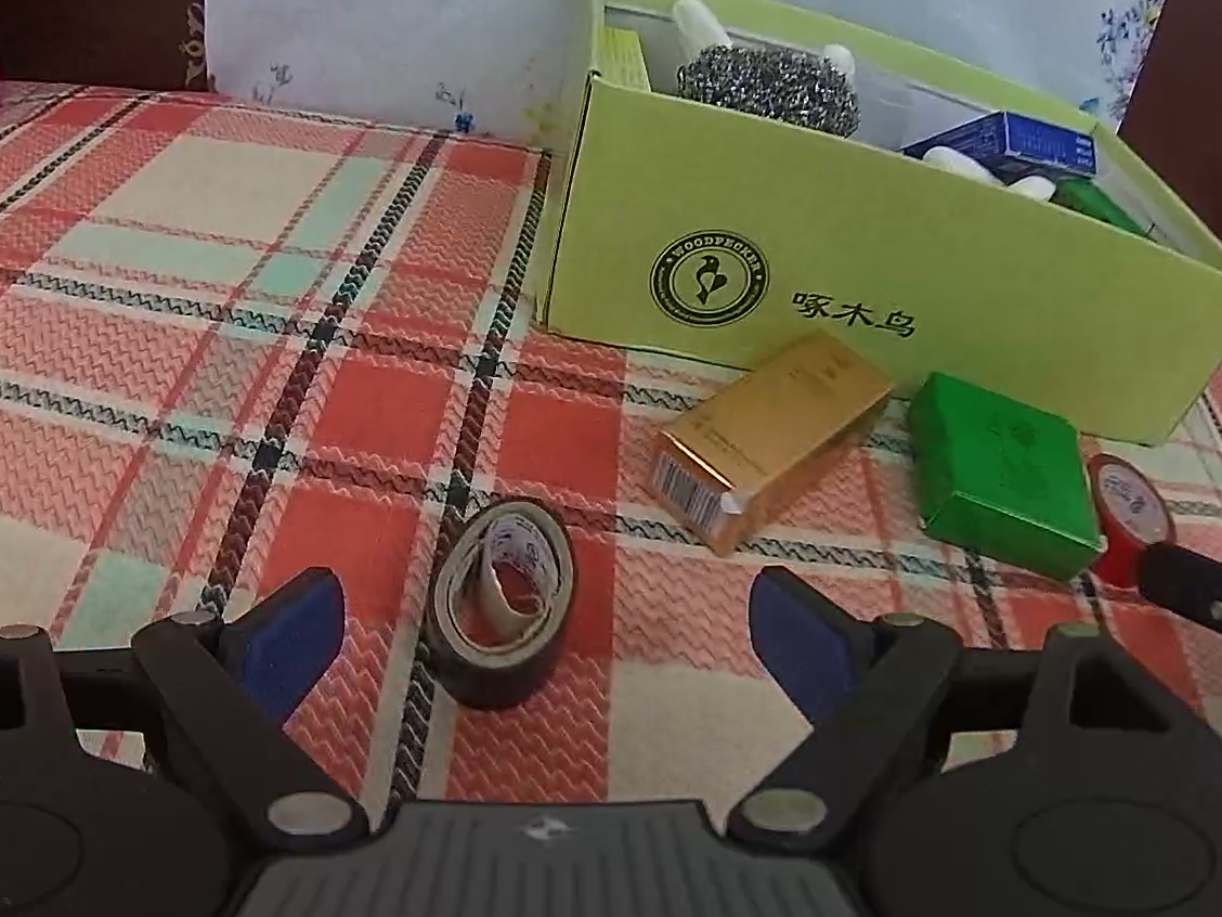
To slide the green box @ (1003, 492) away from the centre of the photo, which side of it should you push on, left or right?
Left.
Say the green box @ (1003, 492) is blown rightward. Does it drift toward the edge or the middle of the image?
The edge.
